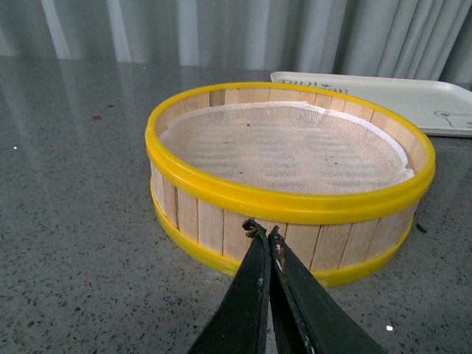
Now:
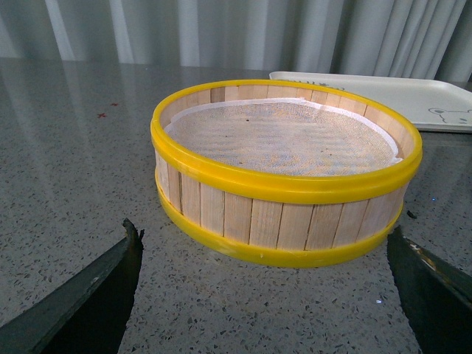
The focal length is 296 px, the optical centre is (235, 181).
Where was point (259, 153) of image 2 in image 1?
[260, 162]
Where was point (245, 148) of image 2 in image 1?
[246, 156]
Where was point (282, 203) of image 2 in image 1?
[286, 223]
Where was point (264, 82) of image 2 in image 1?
[265, 85]
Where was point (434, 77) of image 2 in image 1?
[439, 78]
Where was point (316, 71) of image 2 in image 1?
[319, 71]
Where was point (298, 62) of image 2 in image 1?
[300, 61]
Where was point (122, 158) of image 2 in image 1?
[117, 165]
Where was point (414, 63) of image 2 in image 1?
[418, 63]
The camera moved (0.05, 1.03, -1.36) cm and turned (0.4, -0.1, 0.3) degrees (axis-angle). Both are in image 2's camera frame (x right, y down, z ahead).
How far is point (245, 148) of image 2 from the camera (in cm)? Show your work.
Same point in image 1: (246, 156)
Lens distortion: small
Corrected for the turn = (246, 156) rotated by (-0.4, 0.1, -0.3) degrees = (246, 158)
Shift in y = 158 - 148 = 10 px
Pixels from centre = 158 - 181 = -23 px
Depth = (focal length * move down - pixels from centre * move ahead) / shift = (296 * 1.03 - (-23) * (-1.36)) / 10 = (304.88 - 31.28) / 10 = 273.6 / 10 = 27.4 cm
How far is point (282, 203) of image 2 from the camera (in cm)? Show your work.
Same point in image 1: (286, 223)
Lens distortion: small
Corrected for the turn = (286, 223) rotated by (-0.4, 0.1, -0.3) degrees = (287, 225)
Shift in y = 225 - 203 = 22 px
Pixels from centre = 225 - 181 = 44 px
Depth = (focal length * move down - pixels from centre * move ahead) / shift = (296 * 1.03 - 44 * (-1.36)) / 22 = (304.88 - (-59.84)) / 22 = 364.72 / 22 = 16.6 cm
